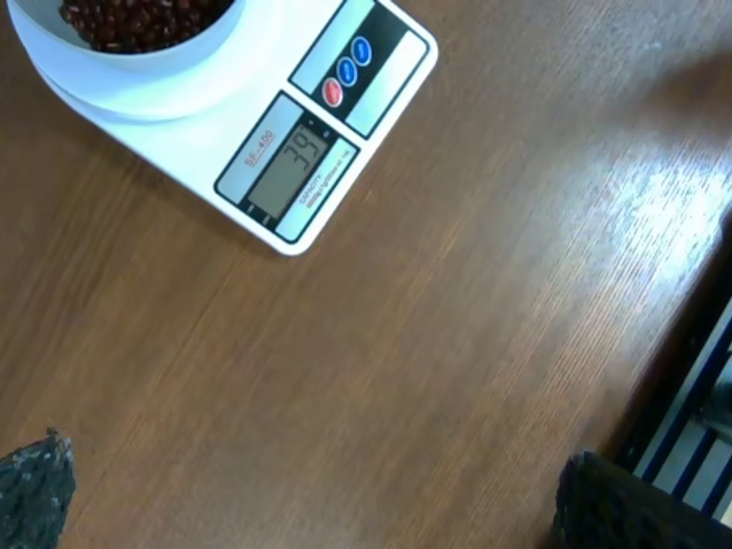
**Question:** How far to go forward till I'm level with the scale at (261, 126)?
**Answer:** 22.8 cm

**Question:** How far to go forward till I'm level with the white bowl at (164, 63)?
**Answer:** 19.3 cm

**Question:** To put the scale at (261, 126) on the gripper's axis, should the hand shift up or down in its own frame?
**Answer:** Up

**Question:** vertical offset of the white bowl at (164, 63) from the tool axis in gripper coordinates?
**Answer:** Up: 6.1 cm

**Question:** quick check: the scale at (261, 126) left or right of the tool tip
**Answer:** Left

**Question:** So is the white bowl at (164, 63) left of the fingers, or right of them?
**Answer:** Left

